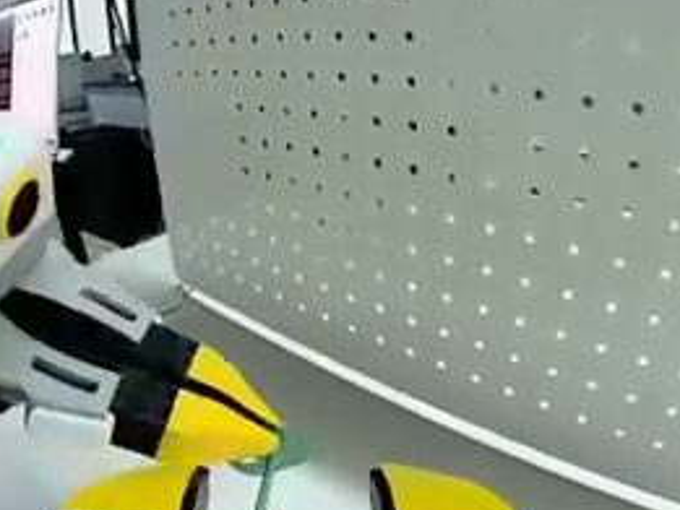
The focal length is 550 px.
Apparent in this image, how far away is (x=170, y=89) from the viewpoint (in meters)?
0.454

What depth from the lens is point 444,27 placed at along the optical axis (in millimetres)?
271

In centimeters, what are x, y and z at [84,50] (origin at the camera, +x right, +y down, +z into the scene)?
(-239.7, -192.7, 455.9)

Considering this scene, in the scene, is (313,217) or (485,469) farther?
(313,217)

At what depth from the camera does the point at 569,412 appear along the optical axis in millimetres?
305

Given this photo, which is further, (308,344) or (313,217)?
(308,344)

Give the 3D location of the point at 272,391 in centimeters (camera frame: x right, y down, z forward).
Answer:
(-5.1, 10.7, 42.0)

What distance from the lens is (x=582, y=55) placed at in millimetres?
230

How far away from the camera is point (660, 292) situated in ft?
0.803

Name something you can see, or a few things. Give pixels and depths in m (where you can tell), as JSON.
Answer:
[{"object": "small green hook assembly", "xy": [267, 472]}, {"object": "white pegboard mounting plate", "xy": [637, 170], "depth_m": 0.233}]

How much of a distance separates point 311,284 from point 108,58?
446.7cm

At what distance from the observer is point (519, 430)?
0.335 metres

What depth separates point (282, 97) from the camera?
0.368 metres

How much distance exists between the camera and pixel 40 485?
314mm

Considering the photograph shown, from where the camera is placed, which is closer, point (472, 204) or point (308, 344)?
point (472, 204)

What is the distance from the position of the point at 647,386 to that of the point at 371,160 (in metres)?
0.214

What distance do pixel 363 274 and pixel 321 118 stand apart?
0.359 ft

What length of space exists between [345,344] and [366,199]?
125mm
